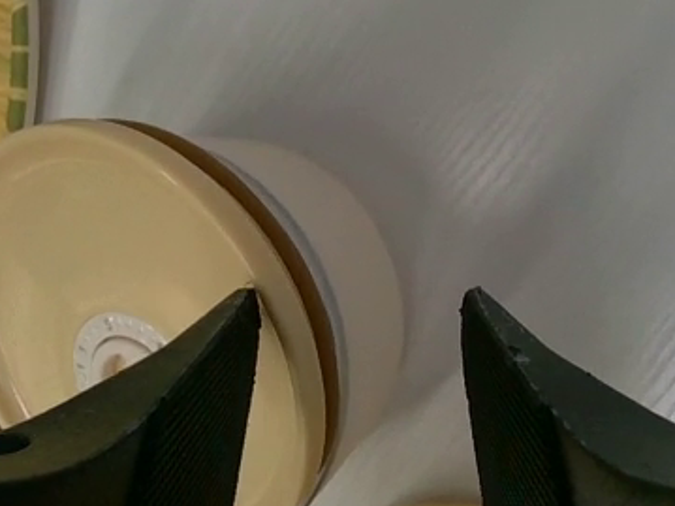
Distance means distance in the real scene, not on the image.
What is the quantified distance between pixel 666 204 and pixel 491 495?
12.0cm

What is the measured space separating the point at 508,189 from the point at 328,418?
0.298 feet

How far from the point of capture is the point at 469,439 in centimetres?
23.1

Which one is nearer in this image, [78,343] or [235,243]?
[235,243]

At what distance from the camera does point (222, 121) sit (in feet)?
0.809

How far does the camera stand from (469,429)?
0.230 meters

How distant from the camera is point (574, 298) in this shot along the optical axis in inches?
8.38

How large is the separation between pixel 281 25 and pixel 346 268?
0.092 m

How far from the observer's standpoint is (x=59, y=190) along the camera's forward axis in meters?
0.177

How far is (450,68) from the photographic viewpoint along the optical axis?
0.216 m

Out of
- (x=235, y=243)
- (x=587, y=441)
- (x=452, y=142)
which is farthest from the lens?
(x=452, y=142)

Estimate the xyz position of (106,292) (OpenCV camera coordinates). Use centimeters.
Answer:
(-5.6, 0.9, 18.2)

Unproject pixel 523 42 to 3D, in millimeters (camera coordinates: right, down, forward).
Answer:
(54, -61, 208)

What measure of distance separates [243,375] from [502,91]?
12.5 centimetres

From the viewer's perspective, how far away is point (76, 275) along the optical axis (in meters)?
0.185

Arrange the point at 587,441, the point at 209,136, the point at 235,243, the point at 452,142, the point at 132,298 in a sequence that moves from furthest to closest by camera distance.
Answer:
the point at 209,136
the point at 452,142
the point at 132,298
the point at 235,243
the point at 587,441

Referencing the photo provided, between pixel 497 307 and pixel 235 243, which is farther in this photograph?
pixel 235 243

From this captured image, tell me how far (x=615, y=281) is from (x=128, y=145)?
0.451 ft

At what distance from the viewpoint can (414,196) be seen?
0.226 meters

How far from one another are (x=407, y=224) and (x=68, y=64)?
13.8 cm

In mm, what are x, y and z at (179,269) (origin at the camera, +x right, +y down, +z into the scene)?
(-35, 4, 165)

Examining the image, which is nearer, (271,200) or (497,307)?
(497,307)

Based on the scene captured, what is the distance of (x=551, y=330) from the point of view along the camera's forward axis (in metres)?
0.217
